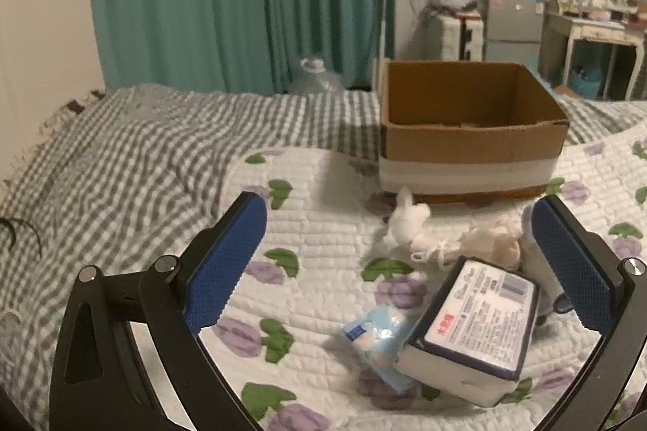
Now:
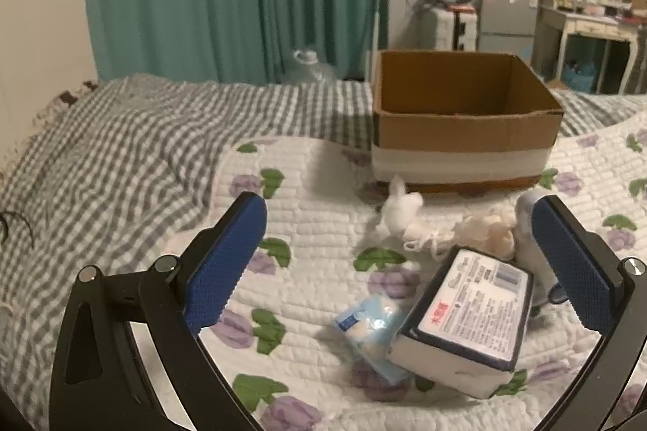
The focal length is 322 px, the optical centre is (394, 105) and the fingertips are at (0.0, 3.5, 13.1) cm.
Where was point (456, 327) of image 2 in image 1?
[461, 337]
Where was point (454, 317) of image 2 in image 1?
[460, 328]
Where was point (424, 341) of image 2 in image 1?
[430, 351]
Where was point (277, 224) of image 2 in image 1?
[284, 234]
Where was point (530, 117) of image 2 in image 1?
[536, 127]
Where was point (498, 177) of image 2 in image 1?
[505, 188]
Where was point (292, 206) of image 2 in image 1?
[300, 217]
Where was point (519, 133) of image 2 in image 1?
[525, 144]
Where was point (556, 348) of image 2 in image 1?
[561, 357]
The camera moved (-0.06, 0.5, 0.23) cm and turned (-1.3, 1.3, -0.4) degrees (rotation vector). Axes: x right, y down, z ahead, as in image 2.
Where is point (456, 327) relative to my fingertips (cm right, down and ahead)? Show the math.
Match in image 1: (461, 337)
Lens distortion: too large to triangulate
Depth ≈ 16.5 cm
Right of the camera ≈ 3.9 cm
Down from the camera ≈ 13.9 cm
Offset = (right, down, depth) - fingertips = (3.9, 13.9, 16.5) - (0.0, 3.5, 13.1) = (3.9, 10.4, 3.4) cm
Between the fingers? no
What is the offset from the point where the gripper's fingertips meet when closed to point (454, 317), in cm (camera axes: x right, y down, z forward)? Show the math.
Match in image 1: (460, 328)
Lens distortion: too large to triangulate
Depth ≈ 17.3 cm
Right of the camera ≈ 3.9 cm
Down from the camera ≈ 13.7 cm
Offset = (right, down, depth) - fingertips = (3.9, 13.7, 17.3) - (0.0, 3.5, 13.1) = (3.9, 10.2, 4.2) cm
Between the fingers? no
